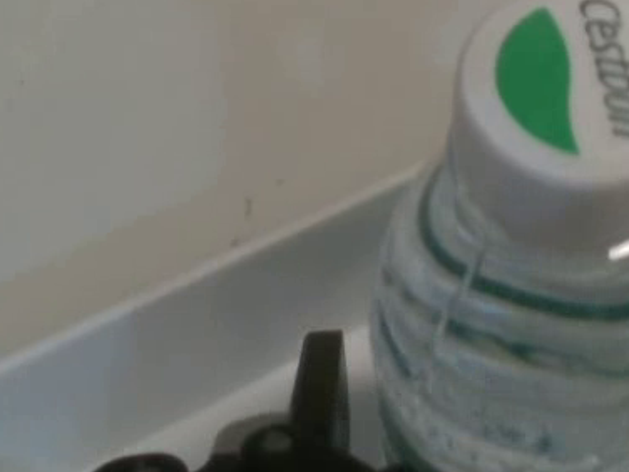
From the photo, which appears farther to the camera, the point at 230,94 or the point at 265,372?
the point at 230,94

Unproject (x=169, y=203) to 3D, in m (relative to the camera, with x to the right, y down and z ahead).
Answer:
(-0.047, -0.011, 0.336)

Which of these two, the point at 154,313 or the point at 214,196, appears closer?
the point at 154,313

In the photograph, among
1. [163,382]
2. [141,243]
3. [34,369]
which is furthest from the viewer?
[141,243]

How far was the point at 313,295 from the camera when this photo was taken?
0.903 ft

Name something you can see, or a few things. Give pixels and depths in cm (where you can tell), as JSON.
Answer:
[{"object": "water bottle", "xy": [546, 330]}, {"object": "smooth matt white cap", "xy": [584, 92], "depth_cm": 12.5}]

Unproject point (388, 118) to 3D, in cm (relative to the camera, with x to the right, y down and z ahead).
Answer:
(2.5, -4.0, 34.4)

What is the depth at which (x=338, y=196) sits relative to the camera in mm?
332

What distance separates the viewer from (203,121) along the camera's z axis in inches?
13.75

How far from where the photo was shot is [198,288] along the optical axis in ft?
0.806

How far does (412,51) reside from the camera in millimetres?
355

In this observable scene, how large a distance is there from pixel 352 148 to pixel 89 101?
0.094 m

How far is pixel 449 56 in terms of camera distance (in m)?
0.353

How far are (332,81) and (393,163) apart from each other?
40 mm

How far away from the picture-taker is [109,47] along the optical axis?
0.366m

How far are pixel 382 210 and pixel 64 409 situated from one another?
94 millimetres

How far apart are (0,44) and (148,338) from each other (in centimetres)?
16.6

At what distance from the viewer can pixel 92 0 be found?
0.376 m
